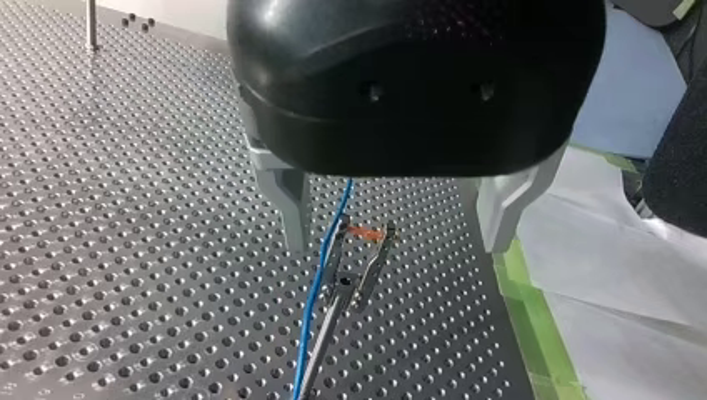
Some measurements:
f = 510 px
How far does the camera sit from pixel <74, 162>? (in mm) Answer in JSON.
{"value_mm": 496}

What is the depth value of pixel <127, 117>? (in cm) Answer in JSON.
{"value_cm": 58.4}

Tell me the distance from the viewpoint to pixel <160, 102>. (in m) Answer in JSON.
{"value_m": 0.631}

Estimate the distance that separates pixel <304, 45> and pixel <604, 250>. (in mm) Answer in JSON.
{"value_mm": 681}

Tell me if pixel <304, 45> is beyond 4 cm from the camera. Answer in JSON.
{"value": true}

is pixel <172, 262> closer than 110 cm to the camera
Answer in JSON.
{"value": true}

